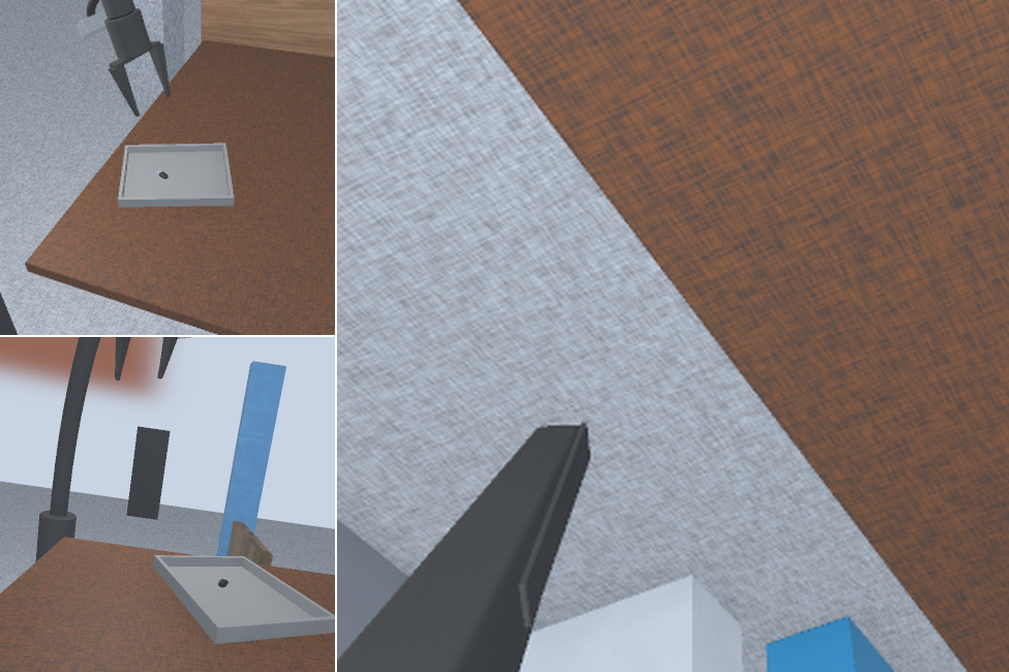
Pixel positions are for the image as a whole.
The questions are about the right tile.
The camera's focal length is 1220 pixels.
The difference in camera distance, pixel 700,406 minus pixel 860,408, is 1.02 m.
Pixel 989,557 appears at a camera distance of 0.69 m.
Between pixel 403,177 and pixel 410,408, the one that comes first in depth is pixel 403,177.
